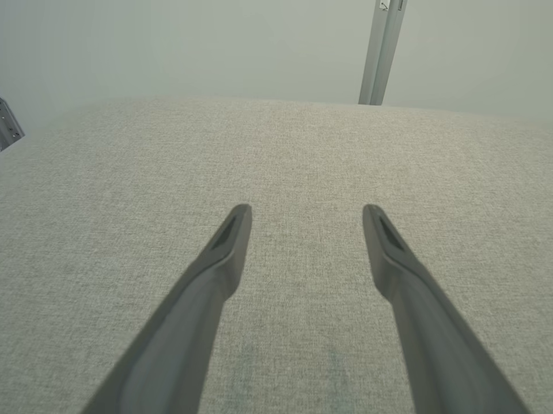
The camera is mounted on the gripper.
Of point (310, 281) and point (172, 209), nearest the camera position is point (310, 281).
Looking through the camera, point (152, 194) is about 24.6 centimeters away.
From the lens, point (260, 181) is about 25.6 centimeters away.
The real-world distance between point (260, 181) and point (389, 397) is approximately 18.2 centimeters.
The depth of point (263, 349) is 15.8 centimeters.
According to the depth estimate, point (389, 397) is 14.1 centimeters from the camera.
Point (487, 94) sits 67.3 centimeters from the camera.
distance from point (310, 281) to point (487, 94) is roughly 80.2 centimeters
